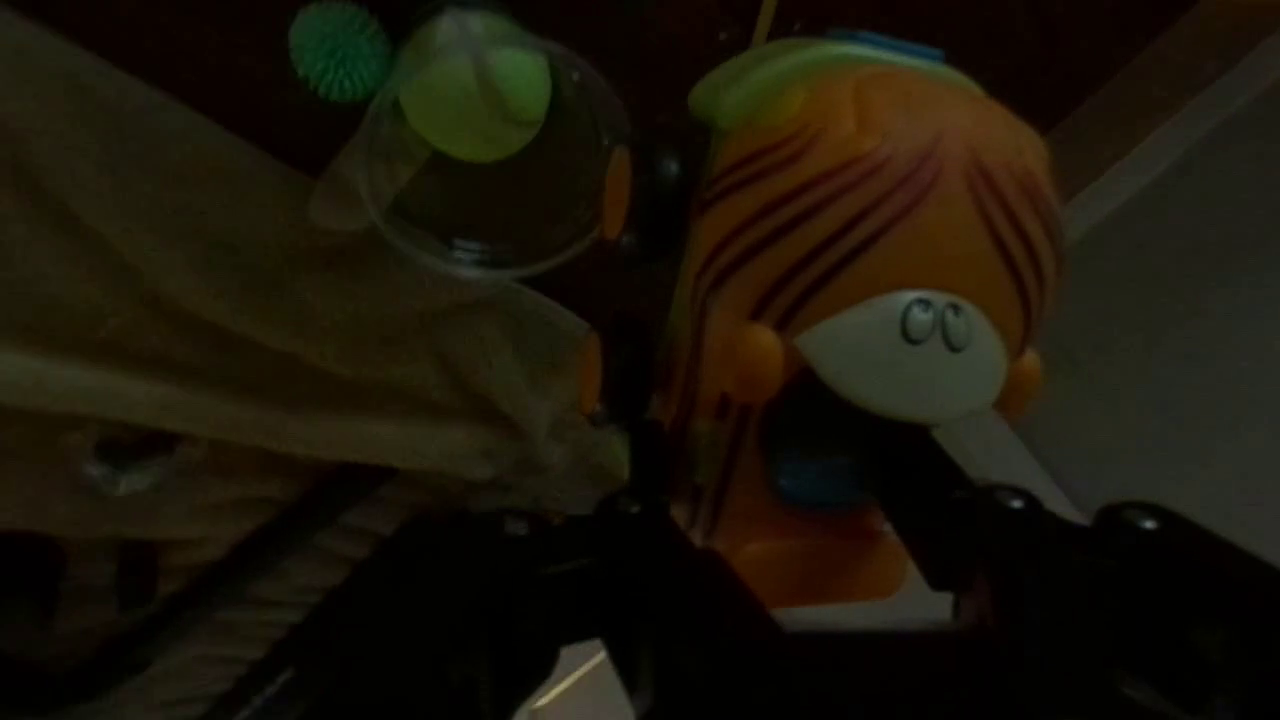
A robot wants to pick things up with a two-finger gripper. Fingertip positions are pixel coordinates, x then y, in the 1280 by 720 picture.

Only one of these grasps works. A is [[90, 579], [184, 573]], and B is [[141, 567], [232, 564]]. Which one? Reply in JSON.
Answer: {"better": "A", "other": "finger_hits_object"}

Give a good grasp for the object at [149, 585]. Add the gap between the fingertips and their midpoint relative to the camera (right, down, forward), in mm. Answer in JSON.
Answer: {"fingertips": [[99, 581], [175, 570]], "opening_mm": 42, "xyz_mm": [-333, 139, 482]}

